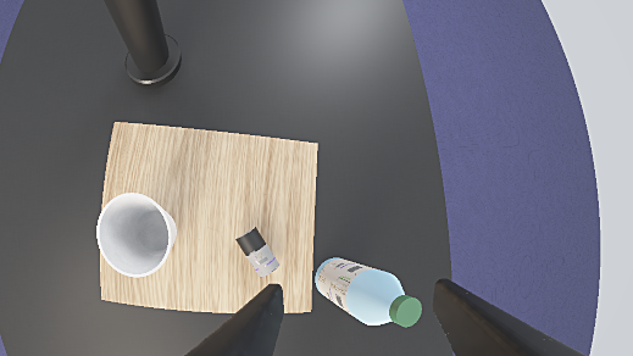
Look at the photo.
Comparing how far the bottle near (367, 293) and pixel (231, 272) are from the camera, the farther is pixel (231, 272).
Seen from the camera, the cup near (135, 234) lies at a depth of 0.327 m.
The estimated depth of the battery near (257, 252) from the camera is 0.356 m.
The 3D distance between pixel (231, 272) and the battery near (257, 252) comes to 0.058 m.
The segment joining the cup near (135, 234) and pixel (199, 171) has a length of 0.127 m.
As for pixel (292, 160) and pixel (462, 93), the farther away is pixel (462, 93).
